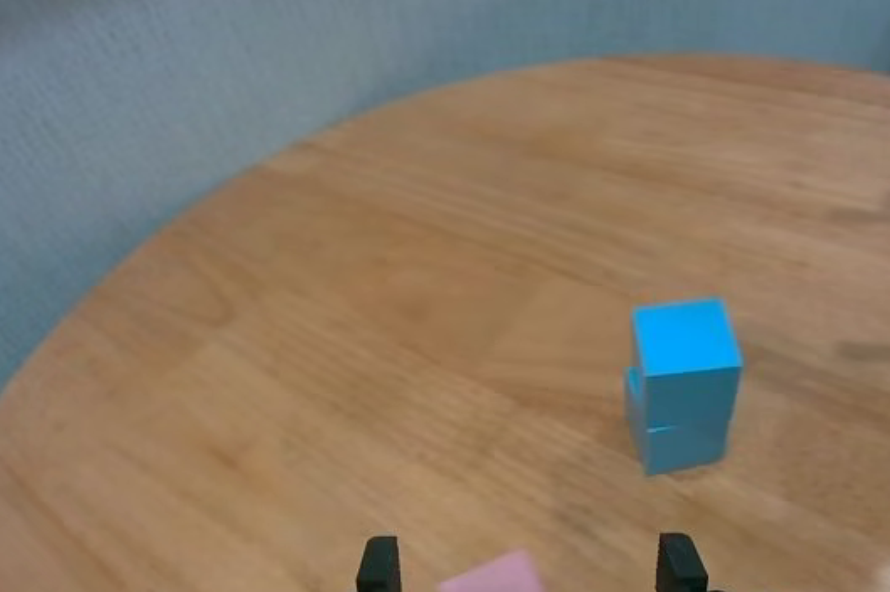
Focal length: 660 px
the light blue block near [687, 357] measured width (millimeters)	31
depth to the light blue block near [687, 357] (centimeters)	20.9
